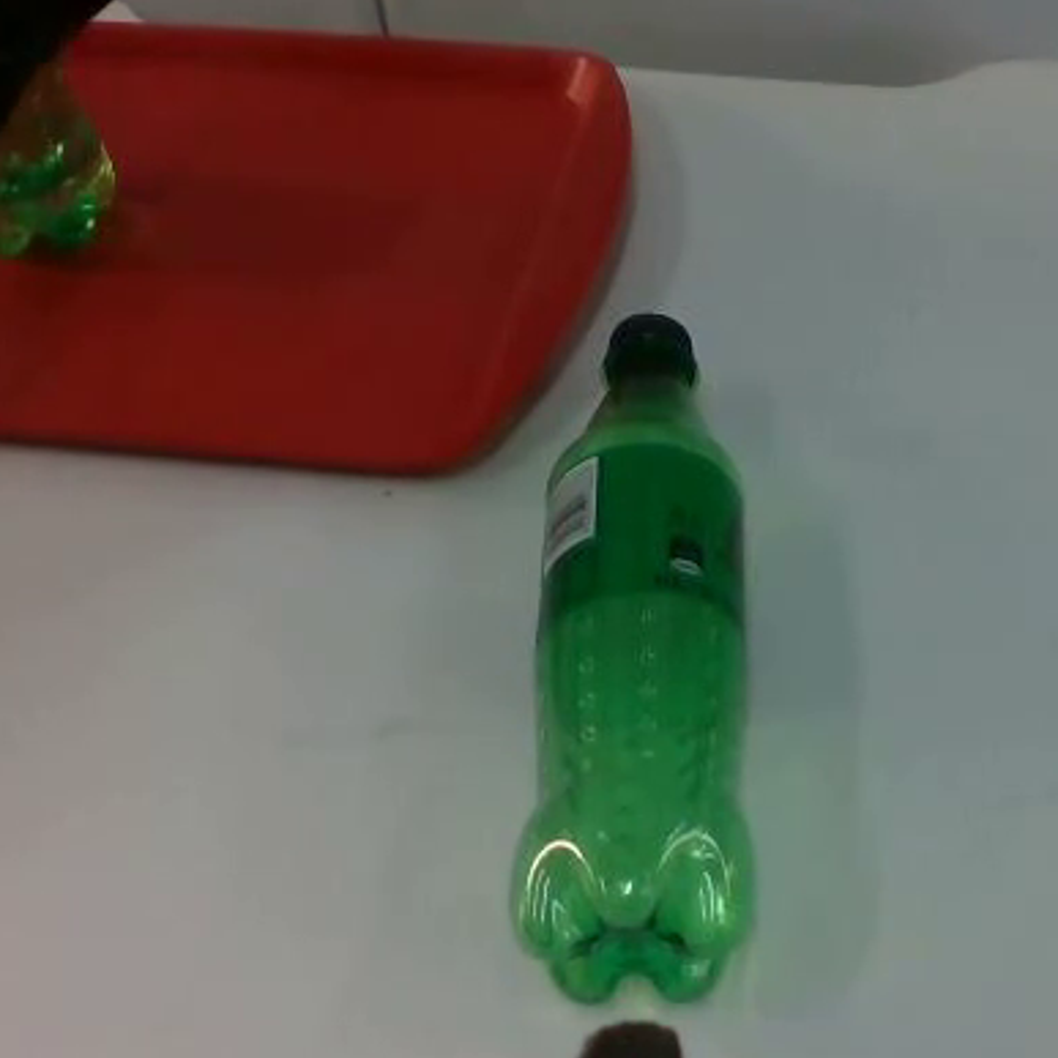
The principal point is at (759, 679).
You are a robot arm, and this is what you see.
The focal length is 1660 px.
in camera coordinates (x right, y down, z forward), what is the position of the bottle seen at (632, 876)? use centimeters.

-3.1, 4.8, 40.7

